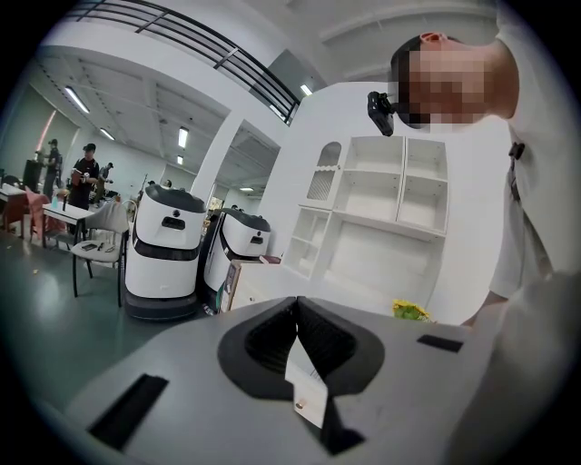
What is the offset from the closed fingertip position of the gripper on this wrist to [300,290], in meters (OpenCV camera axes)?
(0.022, 0.271, 0.603)

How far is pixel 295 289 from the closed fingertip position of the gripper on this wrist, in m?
0.653

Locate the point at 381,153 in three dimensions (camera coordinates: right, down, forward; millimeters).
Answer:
(733, -648, 952)

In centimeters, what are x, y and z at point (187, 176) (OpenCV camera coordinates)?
(-455.9, -231.3, 475.9)

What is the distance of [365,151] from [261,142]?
1.890m

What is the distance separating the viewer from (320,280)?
39.62 inches

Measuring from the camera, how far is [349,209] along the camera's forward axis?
1096 millimetres

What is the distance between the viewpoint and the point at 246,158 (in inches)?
128.65

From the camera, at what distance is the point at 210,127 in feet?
7.286

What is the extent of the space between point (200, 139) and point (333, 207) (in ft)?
12.739

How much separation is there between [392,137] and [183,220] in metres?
1.623

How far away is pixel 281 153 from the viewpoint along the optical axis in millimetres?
2091

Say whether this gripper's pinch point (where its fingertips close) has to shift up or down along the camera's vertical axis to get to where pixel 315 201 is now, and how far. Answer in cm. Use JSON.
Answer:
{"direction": "up", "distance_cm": 27.4}

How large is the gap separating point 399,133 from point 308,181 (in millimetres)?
1024

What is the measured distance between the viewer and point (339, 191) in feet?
3.081

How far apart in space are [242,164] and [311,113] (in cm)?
278.8

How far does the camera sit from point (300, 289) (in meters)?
0.730

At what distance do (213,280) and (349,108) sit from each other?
101.72 inches

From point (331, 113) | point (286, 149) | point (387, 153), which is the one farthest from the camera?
point (286, 149)

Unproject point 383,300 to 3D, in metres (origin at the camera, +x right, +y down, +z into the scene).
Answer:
(0.624, 0.487, 0.804)

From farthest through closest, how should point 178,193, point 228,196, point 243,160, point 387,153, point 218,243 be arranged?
point 228,196 → point 243,160 → point 218,243 → point 387,153 → point 178,193

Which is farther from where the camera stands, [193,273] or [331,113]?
[331,113]

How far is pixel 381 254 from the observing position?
914mm

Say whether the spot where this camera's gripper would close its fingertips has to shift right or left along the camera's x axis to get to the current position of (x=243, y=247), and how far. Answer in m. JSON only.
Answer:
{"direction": "left", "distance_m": 0.505}

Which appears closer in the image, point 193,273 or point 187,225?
point 187,225

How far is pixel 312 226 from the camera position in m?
1.290
